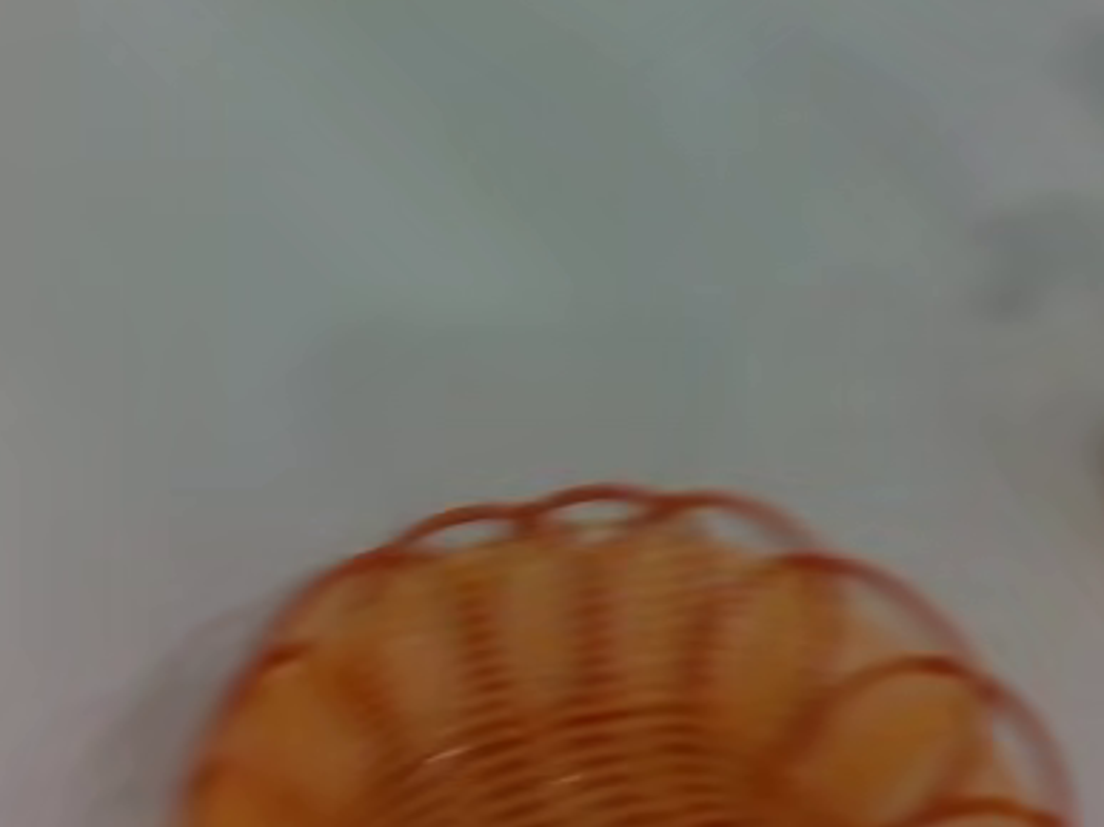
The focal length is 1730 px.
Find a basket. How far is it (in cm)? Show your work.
Pixel: (600, 702)
Opposite edges: (223, 705), (1022, 705)
Span in the image = 1022 - 223 = 799 px
Real span ≈ 20.1 cm
Distance from the camera = focal length * real span / span in the image = 1730 * 20.1 / 799 = 43.5 cm
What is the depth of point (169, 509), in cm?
41.0
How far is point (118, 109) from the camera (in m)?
0.475
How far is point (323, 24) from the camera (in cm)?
51.0
